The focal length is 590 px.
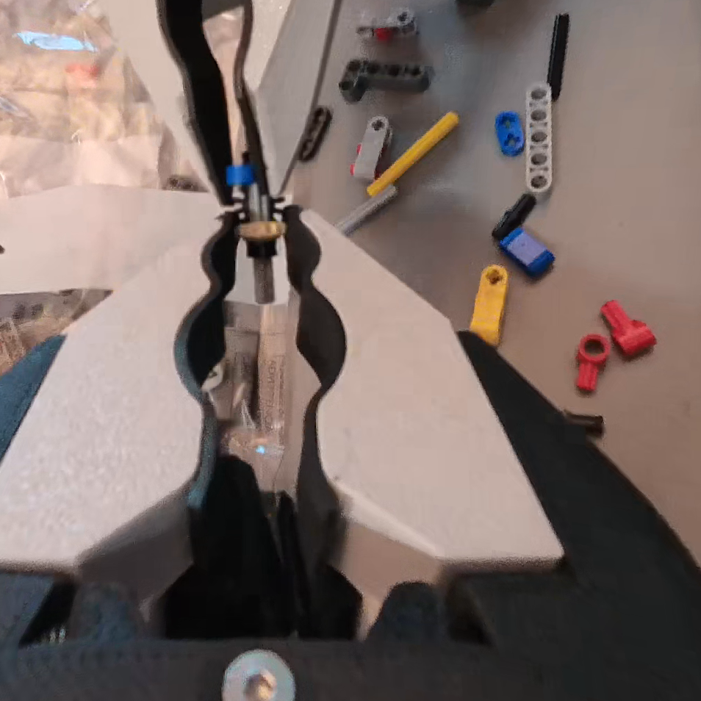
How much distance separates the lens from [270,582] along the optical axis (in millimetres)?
176

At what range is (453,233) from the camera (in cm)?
20.1

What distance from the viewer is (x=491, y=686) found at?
56mm

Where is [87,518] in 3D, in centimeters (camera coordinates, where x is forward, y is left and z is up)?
(6.6, 3.0, -1.9)

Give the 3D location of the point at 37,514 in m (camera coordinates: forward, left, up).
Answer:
(0.065, 0.036, -0.018)

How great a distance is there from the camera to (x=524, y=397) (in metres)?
0.089

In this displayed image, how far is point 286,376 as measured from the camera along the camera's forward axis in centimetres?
20.3

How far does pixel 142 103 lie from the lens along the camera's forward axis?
0.238 m

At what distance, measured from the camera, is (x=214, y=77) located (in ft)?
0.386

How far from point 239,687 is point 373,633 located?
0.014 m

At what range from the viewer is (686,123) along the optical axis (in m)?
0.189

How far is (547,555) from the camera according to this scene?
0.231 feet

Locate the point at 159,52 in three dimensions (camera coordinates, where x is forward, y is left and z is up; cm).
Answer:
(10.9, 3.9, 6.1)
